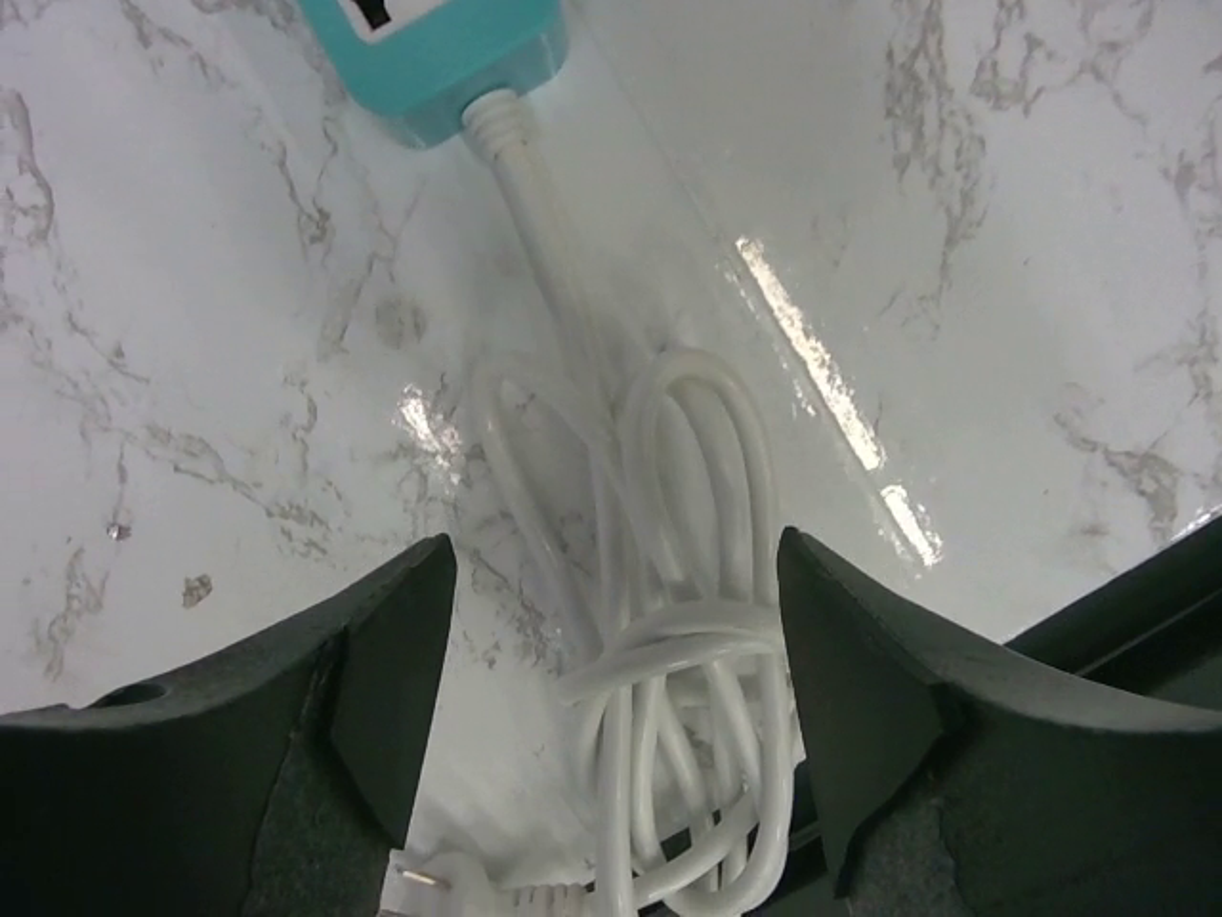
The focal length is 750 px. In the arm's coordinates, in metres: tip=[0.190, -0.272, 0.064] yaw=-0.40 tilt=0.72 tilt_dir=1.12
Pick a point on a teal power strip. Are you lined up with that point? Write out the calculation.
Teal power strip: pixel (413, 58)
Going straight down, the gripper lands at: (609, 507)
Offset right in the picture ≈ -0.039 m
Offset up in the picture ≈ 0.099 m
Picture right, in the arm's axes = (cos(yaw), sin(yaw)) = (cos(-0.40), sin(-0.40)) = (0.921, -0.389)
Picture up, in the arm's axes = (-sin(yaw), cos(yaw)) = (0.389, 0.921)
Move = offset right × picture right + offset up × picture up = -0.039 × (0.921, -0.389) + 0.099 × (0.389, 0.921) = (0.003, 0.106) m
Goal = tip + move = (0.190, -0.272) + (0.003, 0.106) = (0.193, -0.166) m
Distance to move = √(0.003² + 0.106²) = 0.106 m
Lined up (within 0.02 m)? 0.106 ≥ 0.02, so no
